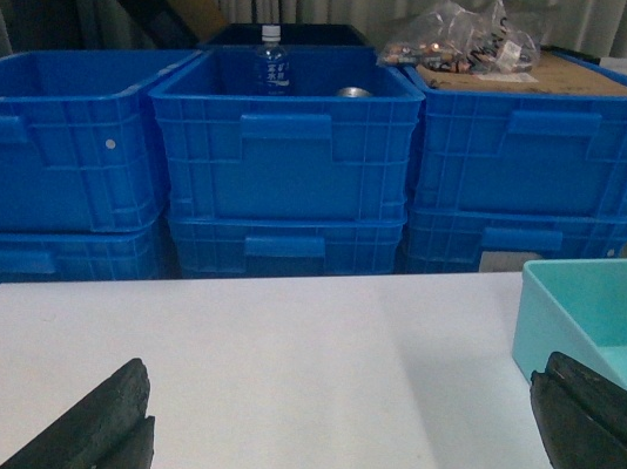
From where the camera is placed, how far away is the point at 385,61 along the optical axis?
0.756 metres

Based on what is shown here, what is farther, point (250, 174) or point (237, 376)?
point (250, 174)

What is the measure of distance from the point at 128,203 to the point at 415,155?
369 mm

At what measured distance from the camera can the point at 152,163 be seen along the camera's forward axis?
0.583 m

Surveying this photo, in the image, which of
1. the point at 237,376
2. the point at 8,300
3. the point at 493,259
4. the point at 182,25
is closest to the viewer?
the point at 237,376

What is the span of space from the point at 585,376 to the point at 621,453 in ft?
0.045

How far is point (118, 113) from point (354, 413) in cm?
38.6

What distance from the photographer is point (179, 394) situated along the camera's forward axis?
0.420 meters

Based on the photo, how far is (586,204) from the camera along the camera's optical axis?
2.119 feet

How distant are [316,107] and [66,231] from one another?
1.098 ft

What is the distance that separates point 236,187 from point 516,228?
0.381m

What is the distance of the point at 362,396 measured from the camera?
41.9 centimetres

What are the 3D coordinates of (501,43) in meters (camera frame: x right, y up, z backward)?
(0.301, 0.305, -0.778)

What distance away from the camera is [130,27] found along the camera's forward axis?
4.400 feet

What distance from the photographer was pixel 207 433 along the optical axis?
0.381 meters

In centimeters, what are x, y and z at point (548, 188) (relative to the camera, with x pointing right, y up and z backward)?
(31.2, 6.1, -63.6)

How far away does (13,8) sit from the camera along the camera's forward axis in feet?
2.959

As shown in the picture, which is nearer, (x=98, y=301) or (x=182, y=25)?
(x=98, y=301)

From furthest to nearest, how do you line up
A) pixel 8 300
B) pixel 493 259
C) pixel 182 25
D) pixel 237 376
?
pixel 182 25
pixel 493 259
pixel 8 300
pixel 237 376

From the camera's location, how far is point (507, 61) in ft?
2.541

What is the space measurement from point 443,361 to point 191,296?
290 millimetres

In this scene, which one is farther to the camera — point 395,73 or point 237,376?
point 395,73

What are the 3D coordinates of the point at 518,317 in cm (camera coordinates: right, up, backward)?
(19.2, -7.8, -44.5)
